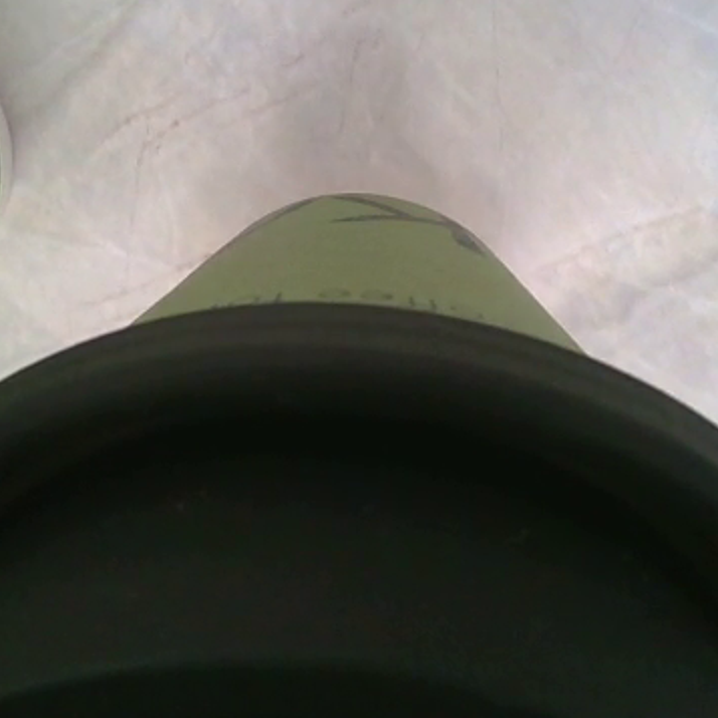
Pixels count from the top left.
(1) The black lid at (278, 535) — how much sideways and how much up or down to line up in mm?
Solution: 3 mm left and 39 mm up
